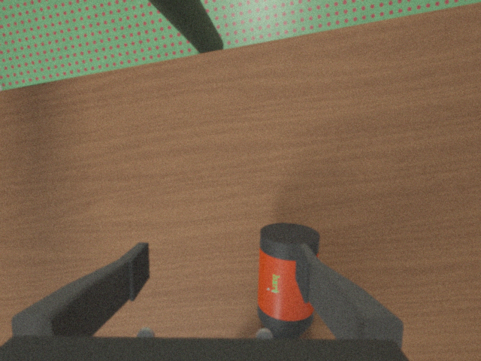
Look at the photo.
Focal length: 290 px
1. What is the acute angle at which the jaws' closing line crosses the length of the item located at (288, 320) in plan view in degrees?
Roughly 89 deg.
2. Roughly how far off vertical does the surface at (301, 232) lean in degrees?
Roughly 0 deg.
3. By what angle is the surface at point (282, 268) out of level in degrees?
Roughly 13 deg.
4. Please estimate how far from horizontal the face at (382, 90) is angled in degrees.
Roughly 0 deg.
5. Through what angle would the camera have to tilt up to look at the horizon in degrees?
Roughly 78 deg.
